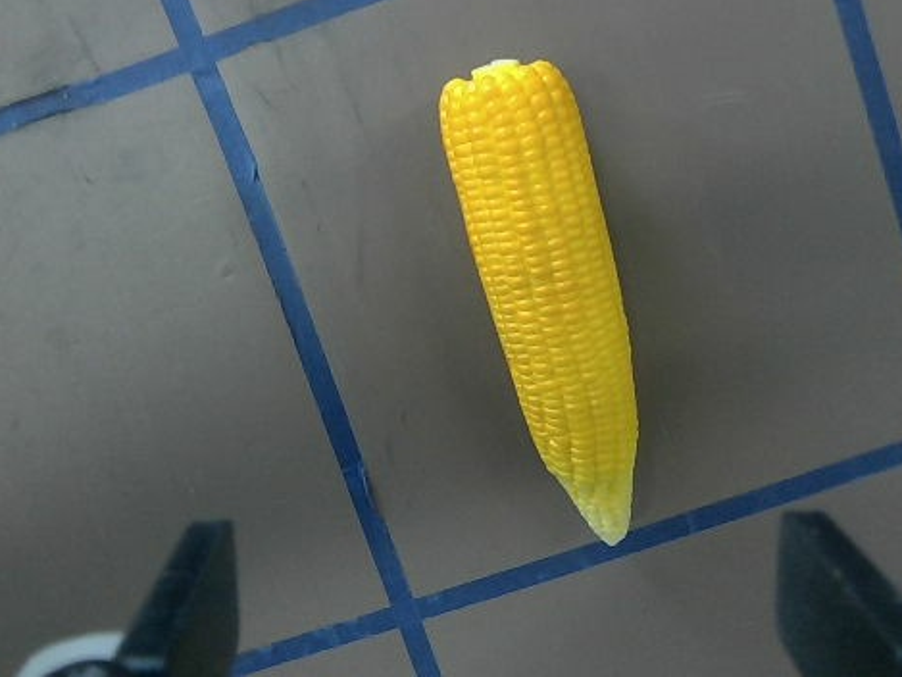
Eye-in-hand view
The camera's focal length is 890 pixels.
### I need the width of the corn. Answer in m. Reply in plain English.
The real-world width of the corn is close to 0.045m.

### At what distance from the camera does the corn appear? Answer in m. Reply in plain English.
The camera depth at the corn is 0.291m.

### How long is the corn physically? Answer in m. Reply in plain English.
End to end, the corn spans about 0.181m.

